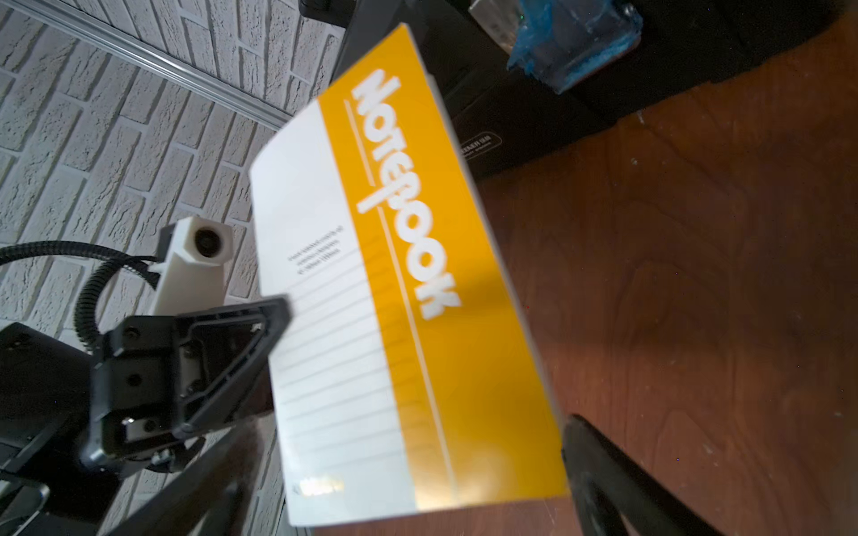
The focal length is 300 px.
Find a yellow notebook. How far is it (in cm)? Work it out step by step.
Position in the image: (418, 423)
Edge pixels: (371, 51), (429, 510)
Apparent span = sqrt((429 - 371)^2 + (510 - 51)^2) = 463 px
Physical span: about 20.4 cm
Depth = focal length * physical span / apparent span = 300 * 20.4 / 463 = 13.2 cm
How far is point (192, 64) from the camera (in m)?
0.655
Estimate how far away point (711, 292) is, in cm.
14.6
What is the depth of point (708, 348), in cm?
14.1
